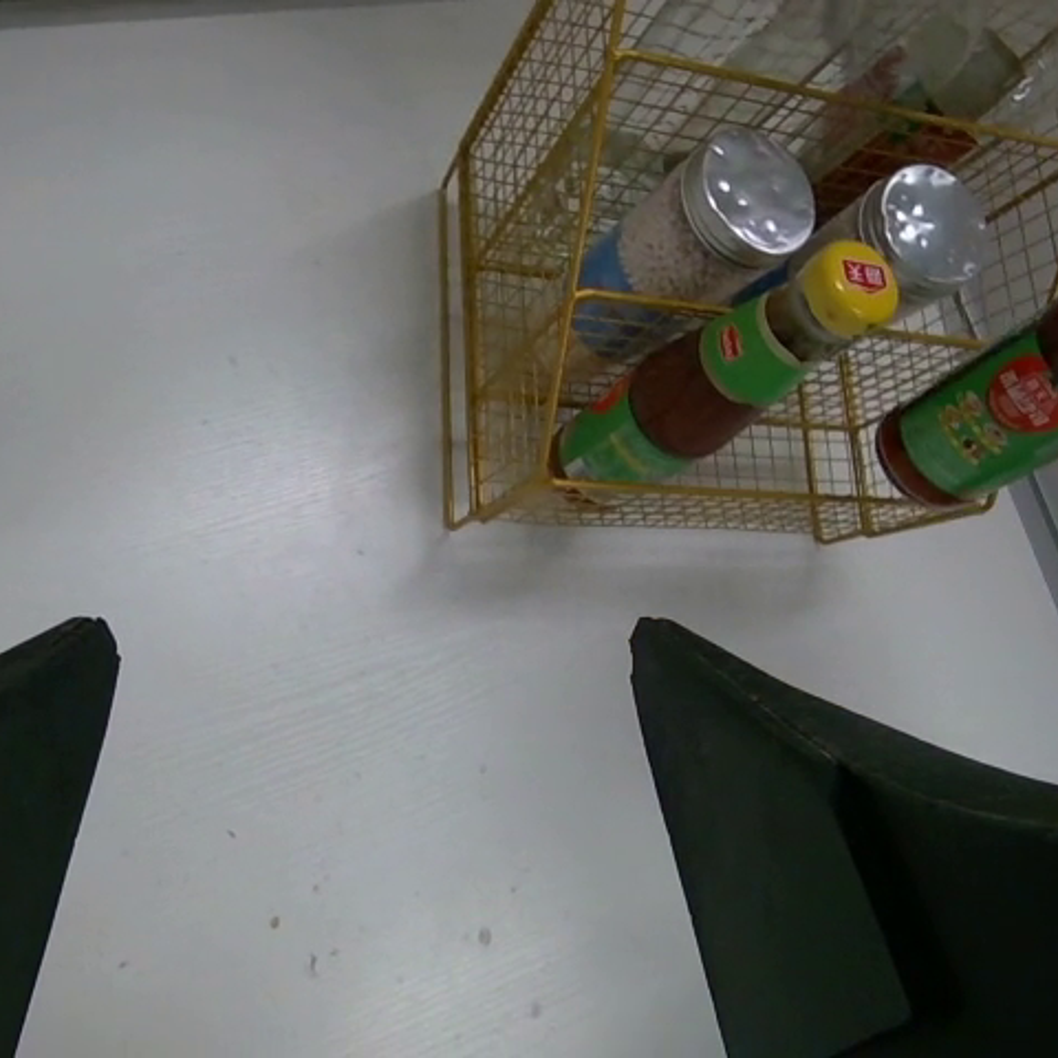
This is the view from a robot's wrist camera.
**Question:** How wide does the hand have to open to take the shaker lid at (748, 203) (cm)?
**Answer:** 5.7cm, roughly.

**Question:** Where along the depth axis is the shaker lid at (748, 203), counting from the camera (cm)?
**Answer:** It's roughly 34.2cm from the lens.

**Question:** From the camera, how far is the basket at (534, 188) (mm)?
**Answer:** That's 427mm.

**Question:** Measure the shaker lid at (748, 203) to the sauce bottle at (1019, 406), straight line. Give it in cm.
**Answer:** They're about 12.5cm apart.

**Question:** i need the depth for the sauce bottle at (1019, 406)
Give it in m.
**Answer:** 0.307m or so.

